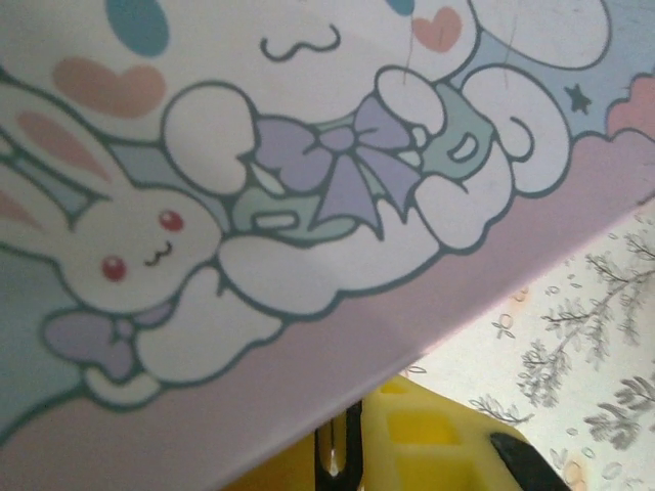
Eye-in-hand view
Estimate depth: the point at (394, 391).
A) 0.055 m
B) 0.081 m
B) 0.081 m
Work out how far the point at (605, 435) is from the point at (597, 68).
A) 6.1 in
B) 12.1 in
A) 6.1 in
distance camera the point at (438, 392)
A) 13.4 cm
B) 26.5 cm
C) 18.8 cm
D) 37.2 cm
A) 13.4 cm
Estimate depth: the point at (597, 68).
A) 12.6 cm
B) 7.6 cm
B) 7.6 cm
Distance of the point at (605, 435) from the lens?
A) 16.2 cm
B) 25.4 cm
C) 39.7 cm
A) 16.2 cm
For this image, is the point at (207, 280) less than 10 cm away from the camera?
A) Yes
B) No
A) Yes
